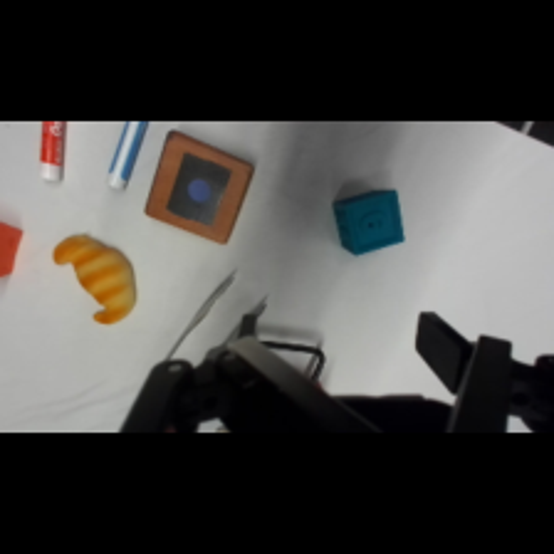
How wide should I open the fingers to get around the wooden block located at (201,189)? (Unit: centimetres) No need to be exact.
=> Approximately 9 cm.
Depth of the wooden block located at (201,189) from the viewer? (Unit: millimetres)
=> Approximately 307 mm.
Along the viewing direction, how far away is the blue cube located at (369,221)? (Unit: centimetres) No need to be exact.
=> Approximately 32 cm.
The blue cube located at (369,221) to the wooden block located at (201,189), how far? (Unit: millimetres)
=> Approximately 178 mm.
